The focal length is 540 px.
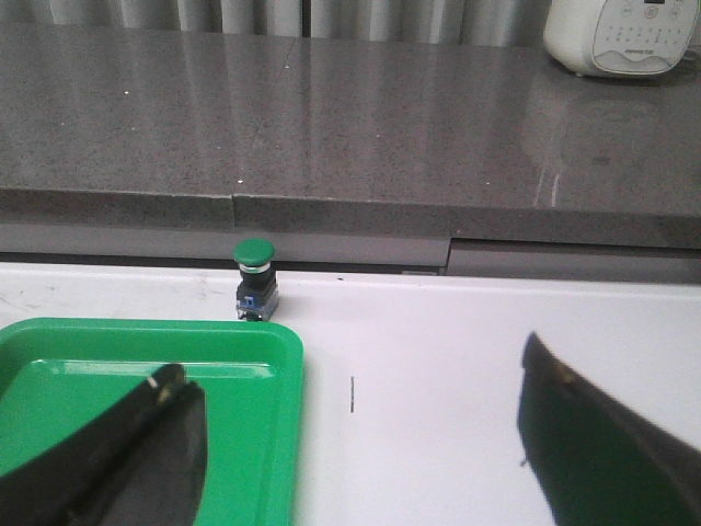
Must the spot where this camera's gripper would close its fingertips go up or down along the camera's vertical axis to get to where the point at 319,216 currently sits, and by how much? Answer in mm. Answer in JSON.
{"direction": "up", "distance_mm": 66}

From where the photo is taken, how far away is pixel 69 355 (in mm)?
465

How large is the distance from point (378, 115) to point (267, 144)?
0.563ft

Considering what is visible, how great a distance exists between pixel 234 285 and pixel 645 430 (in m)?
0.506

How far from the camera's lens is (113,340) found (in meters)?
0.461

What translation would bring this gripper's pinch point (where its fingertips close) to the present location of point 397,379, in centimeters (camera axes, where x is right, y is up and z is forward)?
(4.0, -7.9, 34.8)

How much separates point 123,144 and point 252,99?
202mm

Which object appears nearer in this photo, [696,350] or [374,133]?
[696,350]

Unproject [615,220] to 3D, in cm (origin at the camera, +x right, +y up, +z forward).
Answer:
(26.4, 2.9, 53.6)

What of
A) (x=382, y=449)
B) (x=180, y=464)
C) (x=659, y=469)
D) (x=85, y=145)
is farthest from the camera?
(x=85, y=145)

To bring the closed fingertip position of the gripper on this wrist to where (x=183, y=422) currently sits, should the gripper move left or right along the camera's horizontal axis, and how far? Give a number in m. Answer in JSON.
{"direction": "left", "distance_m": 0.035}

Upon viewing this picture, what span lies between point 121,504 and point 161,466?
1.4 centimetres

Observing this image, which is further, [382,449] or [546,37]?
[546,37]

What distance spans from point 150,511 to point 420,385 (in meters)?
0.388

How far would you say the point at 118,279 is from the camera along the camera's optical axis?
1.844 ft

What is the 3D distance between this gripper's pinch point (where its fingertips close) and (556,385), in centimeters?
4.0

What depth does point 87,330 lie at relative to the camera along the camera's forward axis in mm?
458

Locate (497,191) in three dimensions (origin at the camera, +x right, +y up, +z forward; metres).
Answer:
(0.155, 0.061, 0.558)

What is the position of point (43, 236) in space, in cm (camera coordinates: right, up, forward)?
(-31.9, 1.5, 57.0)

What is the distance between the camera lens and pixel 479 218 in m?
0.538

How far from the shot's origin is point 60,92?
0.726 m

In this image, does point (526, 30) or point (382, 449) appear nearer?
point (382, 449)

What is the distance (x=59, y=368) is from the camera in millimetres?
459

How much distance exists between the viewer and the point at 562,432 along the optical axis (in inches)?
3.73

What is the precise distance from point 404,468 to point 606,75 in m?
0.734

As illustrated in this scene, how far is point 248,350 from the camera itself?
1.532ft

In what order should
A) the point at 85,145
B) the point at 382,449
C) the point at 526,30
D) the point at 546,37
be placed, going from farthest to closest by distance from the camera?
the point at 526,30 > the point at 546,37 > the point at 85,145 > the point at 382,449
